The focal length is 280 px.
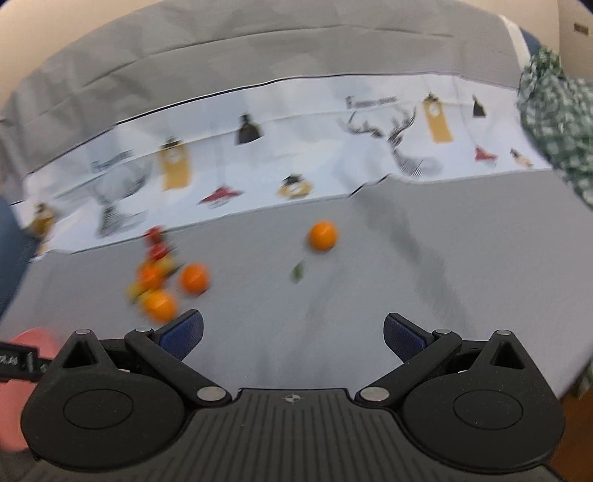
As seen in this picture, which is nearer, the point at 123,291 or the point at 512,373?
the point at 512,373

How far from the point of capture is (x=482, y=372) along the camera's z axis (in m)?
0.057

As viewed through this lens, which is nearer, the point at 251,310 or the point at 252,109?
the point at 251,310

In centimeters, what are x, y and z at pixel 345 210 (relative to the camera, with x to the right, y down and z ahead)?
(7.9, -5.9, 42.5)

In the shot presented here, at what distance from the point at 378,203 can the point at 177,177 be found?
40.5 centimetres

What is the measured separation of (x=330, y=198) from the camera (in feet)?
1.494

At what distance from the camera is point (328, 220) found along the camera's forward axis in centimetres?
41.3

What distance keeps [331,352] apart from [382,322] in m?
0.064

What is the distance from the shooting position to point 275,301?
318 mm

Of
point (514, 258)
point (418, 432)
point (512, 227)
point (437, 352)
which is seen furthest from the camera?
point (512, 227)

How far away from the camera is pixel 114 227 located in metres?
0.473

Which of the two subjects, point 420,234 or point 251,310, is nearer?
point 251,310

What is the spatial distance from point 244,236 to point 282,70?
1.252 ft

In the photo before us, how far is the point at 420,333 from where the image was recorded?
0.315ft

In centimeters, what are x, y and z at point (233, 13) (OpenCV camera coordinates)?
(-13.1, -50.6, 42.8)

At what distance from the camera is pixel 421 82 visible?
1.763 ft

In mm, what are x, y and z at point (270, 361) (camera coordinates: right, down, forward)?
(-23, 113, 262)

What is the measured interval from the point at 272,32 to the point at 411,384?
65.3 cm

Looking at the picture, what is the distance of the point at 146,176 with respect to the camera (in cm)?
52.9

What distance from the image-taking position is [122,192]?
1.711ft

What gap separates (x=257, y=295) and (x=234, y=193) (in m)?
0.240

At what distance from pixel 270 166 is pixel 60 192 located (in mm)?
525

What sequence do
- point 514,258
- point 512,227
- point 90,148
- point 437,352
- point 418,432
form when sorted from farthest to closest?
point 90,148
point 512,227
point 514,258
point 437,352
point 418,432
